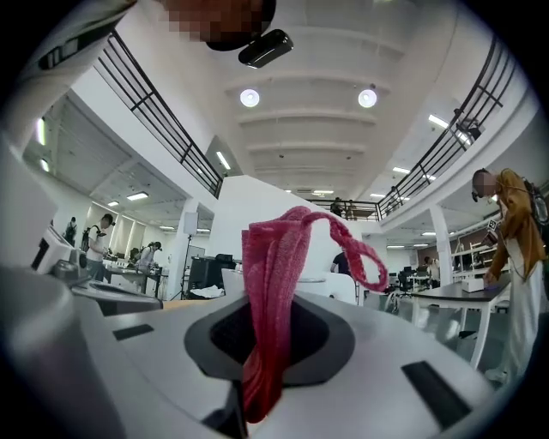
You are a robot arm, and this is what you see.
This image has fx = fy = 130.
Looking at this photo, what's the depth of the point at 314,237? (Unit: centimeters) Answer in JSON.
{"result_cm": 335}

